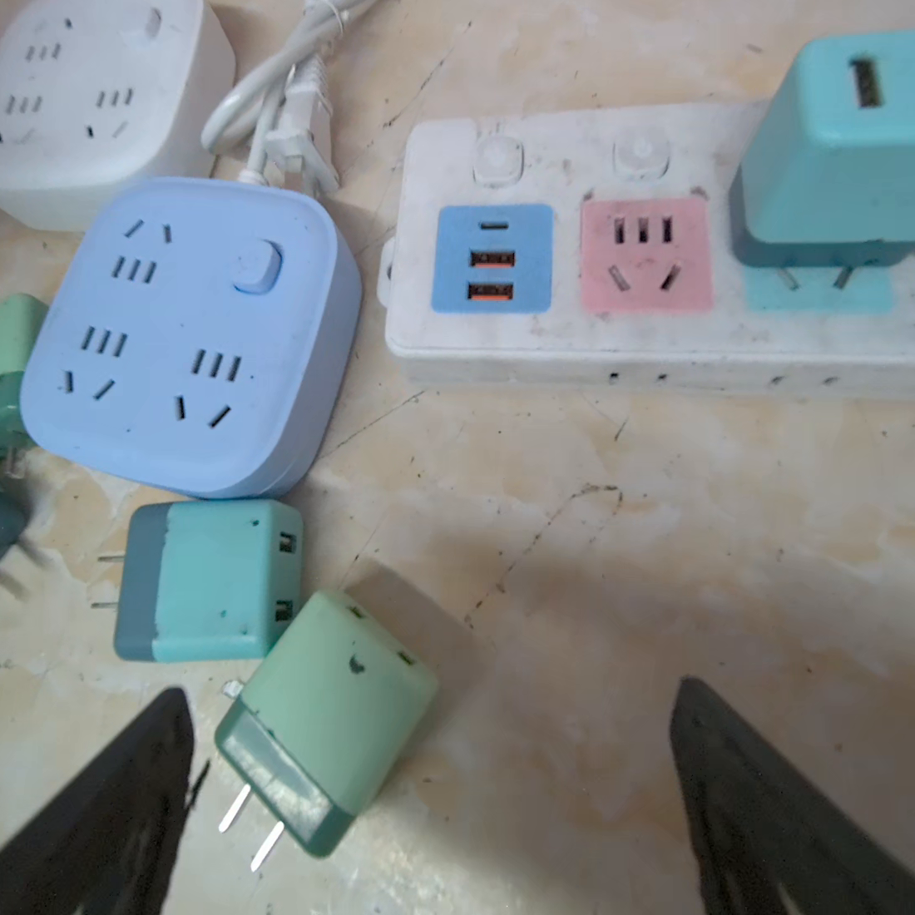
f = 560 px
Operator: After mirroring the image top-to-bottom, on which side of the gripper, left or right, would the long white power strip sit? Return JSON.
Robot: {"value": "right"}
Operator: Told to pick the object farther left in the photo, which should the robot choose: the blue socket block @ (x=496, y=240) or the teal adapter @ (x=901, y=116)? Return JSON.
Robot: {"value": "the blue socket block"}
Operator: If the camera moved only as far as the teal adapter is away, would it still fall short of the blue socket block @ (x=496, y=240)? Return JSON.
Robot: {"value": "yes"}
Operator: Sweeping the free pink outlet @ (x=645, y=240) closer to the blue socket block @ (x=496, y=240): fingers go on which side of the free pink outlet, right or left, in the camera view? Return JSON.
Robot: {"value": "right"}
Operator: From the camera's view, does putting your hand on the right side of the teal adapter and pushing move the teal adapter toward the free pink outlet? Return JSON.
Robot: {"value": "yes"}
